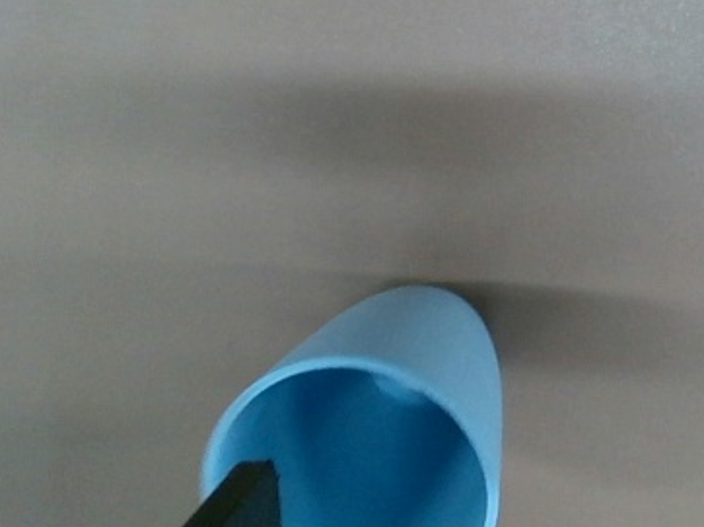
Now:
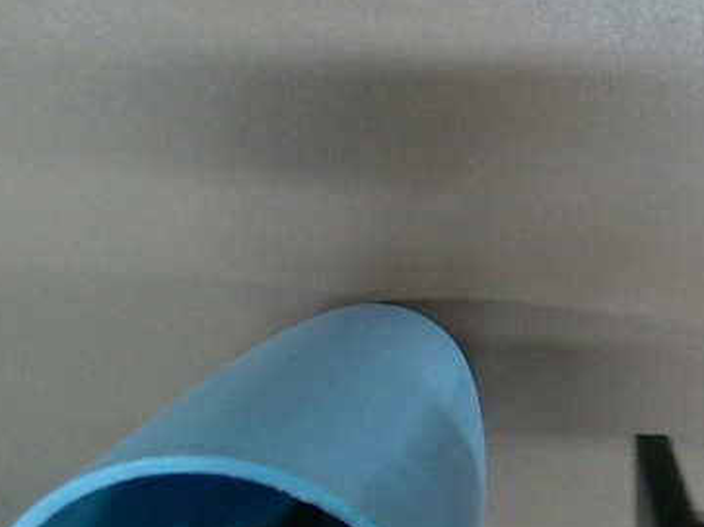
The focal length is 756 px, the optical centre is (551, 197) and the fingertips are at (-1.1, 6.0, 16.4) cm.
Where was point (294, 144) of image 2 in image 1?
[344, 159]
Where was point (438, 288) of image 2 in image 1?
[459, 270]
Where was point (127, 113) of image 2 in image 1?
[191, 128]
